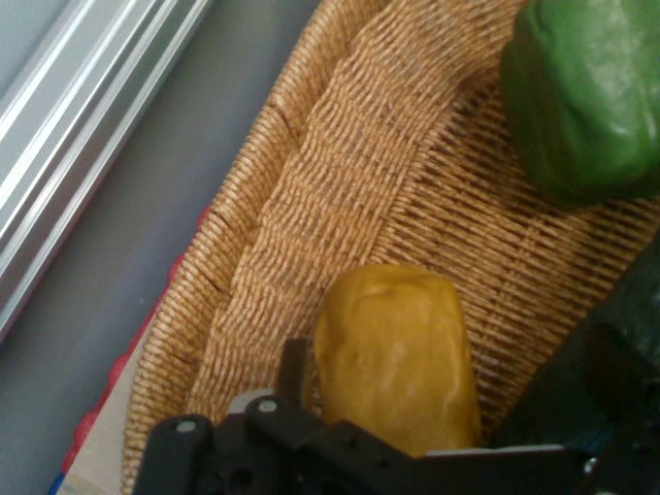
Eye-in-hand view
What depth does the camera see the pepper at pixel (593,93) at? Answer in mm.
Approx. 219 millimeters.
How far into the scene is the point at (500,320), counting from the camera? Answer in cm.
Approx. 26.0 centimeters.
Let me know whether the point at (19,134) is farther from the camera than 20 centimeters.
Yep.
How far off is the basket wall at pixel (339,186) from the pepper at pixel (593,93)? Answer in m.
Approx. 0.106 meters.
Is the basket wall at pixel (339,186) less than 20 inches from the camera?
Yep.
